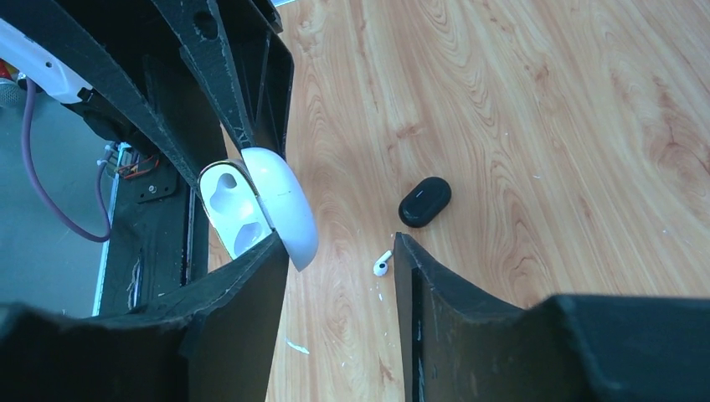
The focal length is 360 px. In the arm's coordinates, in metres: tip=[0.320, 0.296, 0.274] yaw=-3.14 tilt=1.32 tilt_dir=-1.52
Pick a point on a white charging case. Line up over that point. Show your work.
White charging case: pixel (254, 201)
Spot straight below the gripper: (394, 317)
Error right in the picture: about -0.029 m
Error up in the picture: about 0.013 m
Picture right, in the arm's axes = (cos(yaw), sin(yaw)) = (cos(-3.14), sin(-3.14)) = (-1.000, -0.002)
Picture up, in the arm's axes = (-sin(yaw), cos(yaw)) = (0.002, -1.000)
Move = error right * picture right + error up * picture up = -0.029 * (-1.000, -0.002) + 0.013 * (0.002, -1.000) = (0.029, -0.013) m
Goal = tip + move = (0.320, 0.296) + (0.029, -0.013) = (0.349, 0.283) m
Length of the move = sqrt(0.029^2 + (-0.013)^2) = 0.032 m
Lined up before moving (within 0.02 m)? 0.032 >= 0.02, so no
